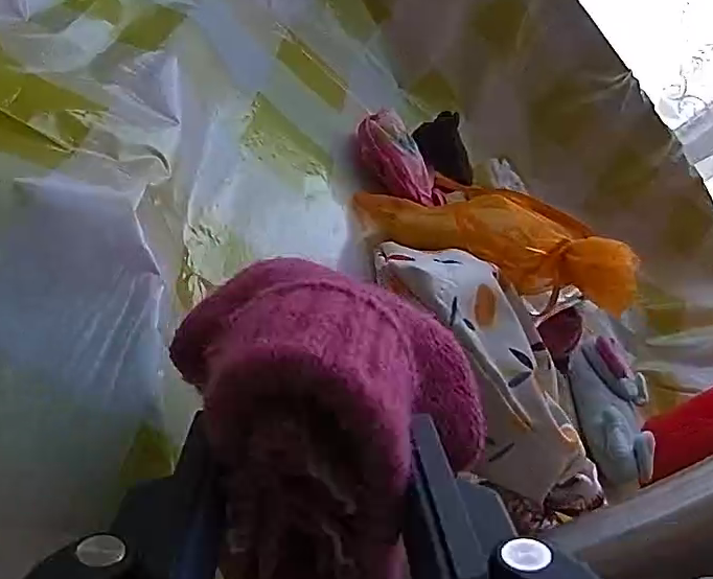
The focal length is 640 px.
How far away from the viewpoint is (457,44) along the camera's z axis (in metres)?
0.527

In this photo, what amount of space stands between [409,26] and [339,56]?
0.317ft

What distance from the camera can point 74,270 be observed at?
0.537ft

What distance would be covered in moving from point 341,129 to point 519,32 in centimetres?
26.9

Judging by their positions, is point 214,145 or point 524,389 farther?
point 214,145

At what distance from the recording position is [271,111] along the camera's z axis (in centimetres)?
32.4

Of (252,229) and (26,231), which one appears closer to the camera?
(26,231)

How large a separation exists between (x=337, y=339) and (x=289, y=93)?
0.287 metres

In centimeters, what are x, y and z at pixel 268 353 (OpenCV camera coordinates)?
(-1.2, 0.9, 8.7)

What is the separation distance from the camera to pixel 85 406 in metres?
0.149

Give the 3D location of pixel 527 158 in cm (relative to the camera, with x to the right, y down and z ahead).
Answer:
(16.6, -12.5, 59.5)

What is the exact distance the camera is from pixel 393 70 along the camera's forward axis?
19.70 inches

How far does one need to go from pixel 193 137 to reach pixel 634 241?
0.540 metres

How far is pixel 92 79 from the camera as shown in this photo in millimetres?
223

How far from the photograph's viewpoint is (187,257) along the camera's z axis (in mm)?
216

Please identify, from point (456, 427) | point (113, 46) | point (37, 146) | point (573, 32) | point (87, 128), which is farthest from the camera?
point (573, 32)

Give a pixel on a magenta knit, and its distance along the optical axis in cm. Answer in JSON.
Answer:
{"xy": [320, 443], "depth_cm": 8.7}

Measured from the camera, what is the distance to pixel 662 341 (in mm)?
624
